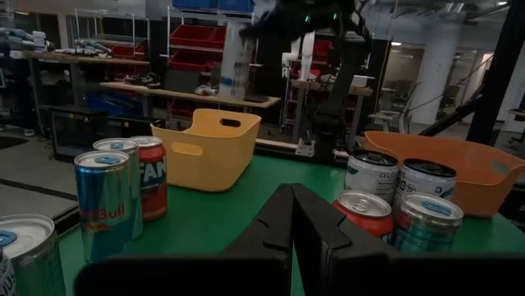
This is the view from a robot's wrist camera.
1. Looking at this photo, what's the depth of the white can @ 372,168?
11.7 inches
2. What does the white can @ 372,168 measure across?
2.2 inches
3. Let me know the depth of the red can @ 367,210.
10.3 inches
